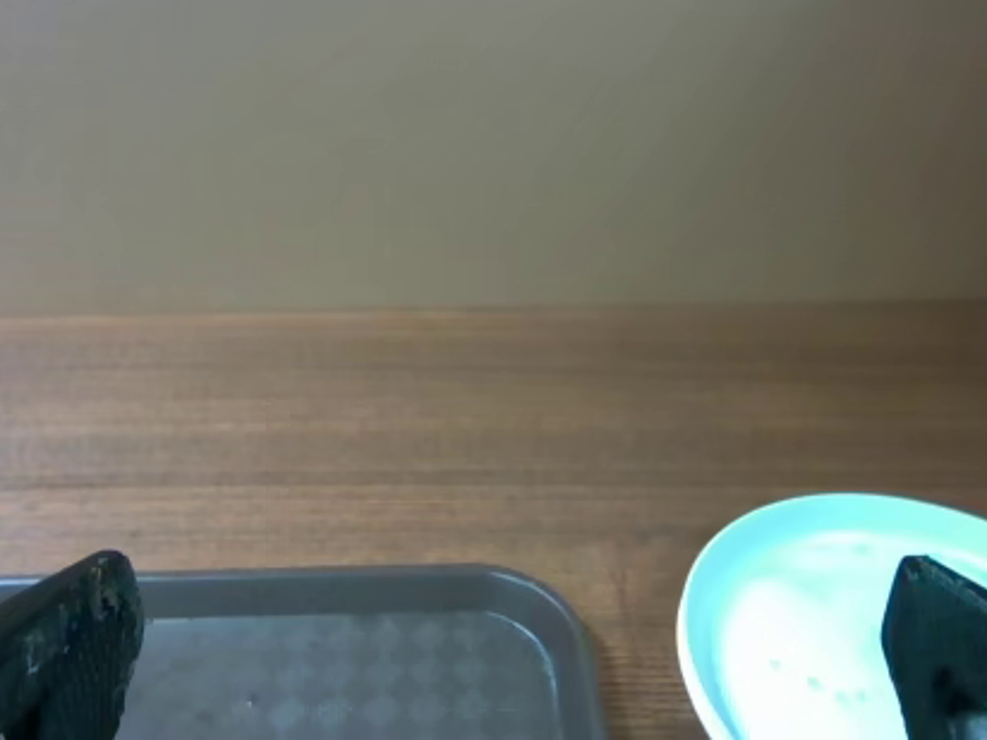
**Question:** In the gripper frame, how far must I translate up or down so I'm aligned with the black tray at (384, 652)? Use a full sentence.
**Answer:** In the gripper frame, the vertical correction needed to align with the black tray at (384, 652) is 191 millimeters down.

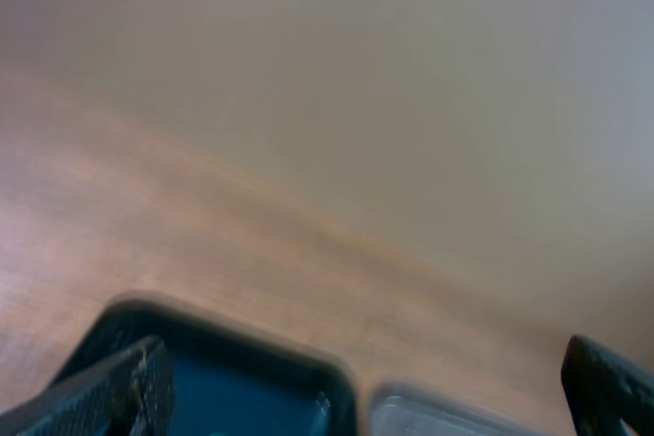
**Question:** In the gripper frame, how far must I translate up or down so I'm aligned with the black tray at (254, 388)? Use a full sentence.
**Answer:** In the gripper frame, the vertical correction needed to align with the black tray at (254, 388) is 178 millimeters down.

